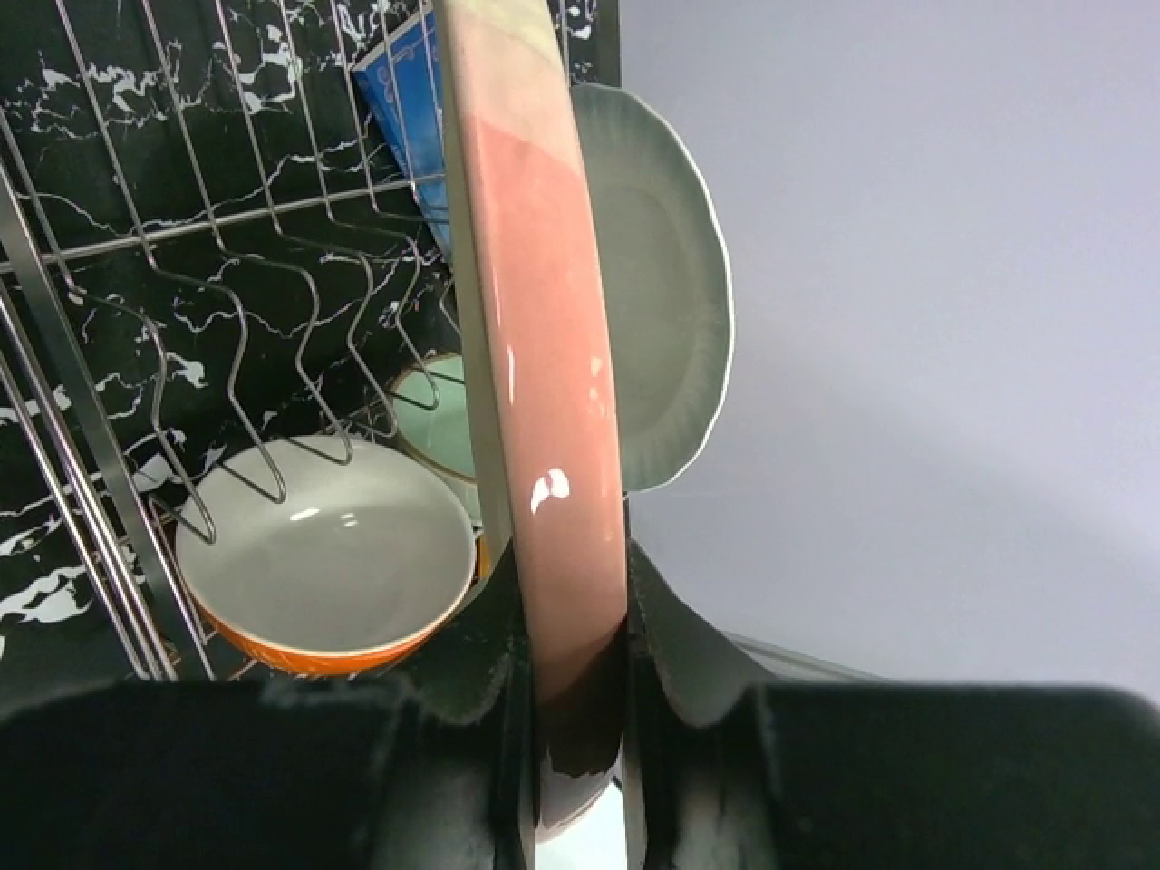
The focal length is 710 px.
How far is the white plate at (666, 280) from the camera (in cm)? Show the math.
True size ≈ 17.1 cm
Opposite edges: (640, 102), (688, 467)
Apparent size = sqrt((688 - 640)^2 + (467 - 102)^2) = 368 px
Distance = focal length * true size / apparent size = 710 * 17.1 / 368 = 33.0 cm
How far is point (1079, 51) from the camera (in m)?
0.432
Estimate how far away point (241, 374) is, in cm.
34.0
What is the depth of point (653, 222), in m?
0.345
